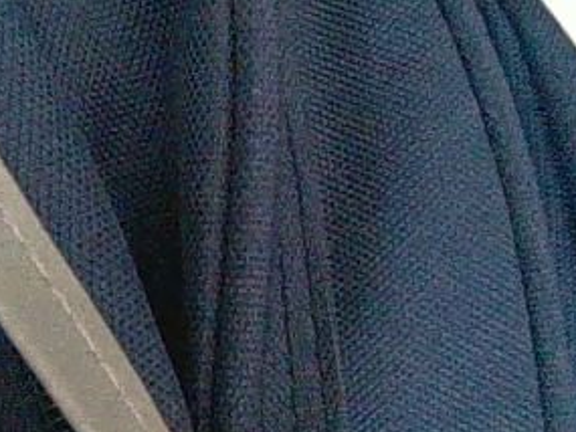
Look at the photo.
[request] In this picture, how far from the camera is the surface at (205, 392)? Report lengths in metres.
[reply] The surface at (205, 392) appears at a camera distance of 0.084 metres.
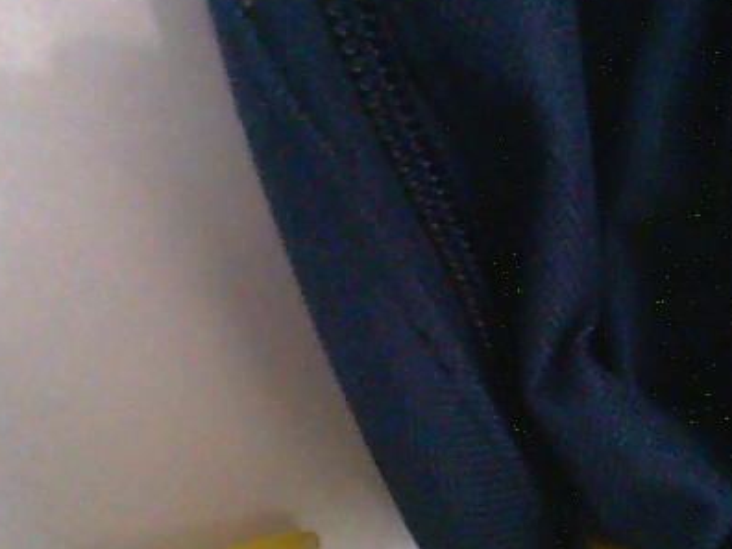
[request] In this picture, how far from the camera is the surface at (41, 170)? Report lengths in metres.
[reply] The surface at (41, 170) appears at a camera distance of 0.081 metres.
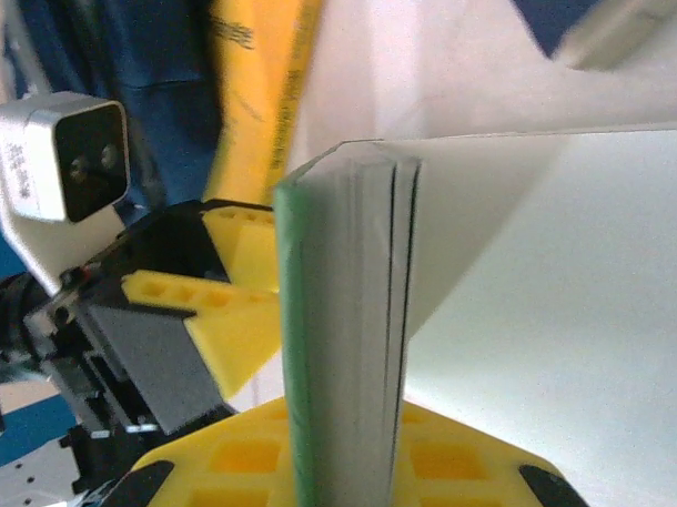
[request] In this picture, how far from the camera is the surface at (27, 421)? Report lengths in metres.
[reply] The surface at (27, 421) appears at a camera distance of 0.678 metres.
